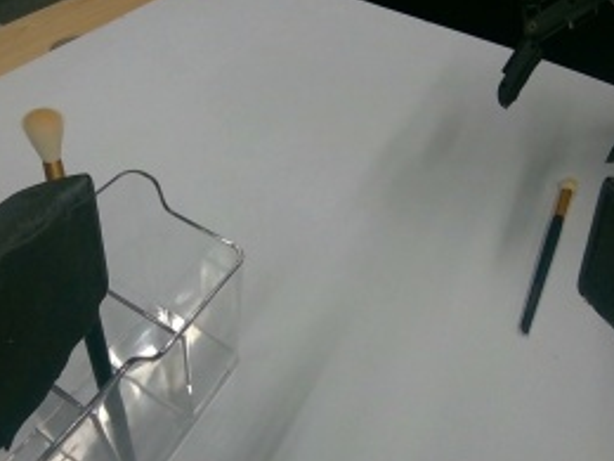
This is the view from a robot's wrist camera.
**Relative to the camera, is the spot at (400, 204) farther off than the spot at (494, 346)?**
Yes.

**I'm wondering how far the spot at (518, 343) is from the spot at (456, 154).**
168 mm.

**Let me know the depth of the spot at (180, 270).**
237 mm.

**which is deeper the spot at (256, 216) or the spot at (456, 154)**
The spot at (456, 154).

**Compared with the spot at (371, 232), is the spot at (518, 343) closer to the camera?**
Yes.

**Please compute the straight-line distance between the spot at (256, 216) and the spot at (180, 270).**
111 mm.

**Between the spot at (494, 346) and the spot at (371, 232), what's the distance?**
103 mm.

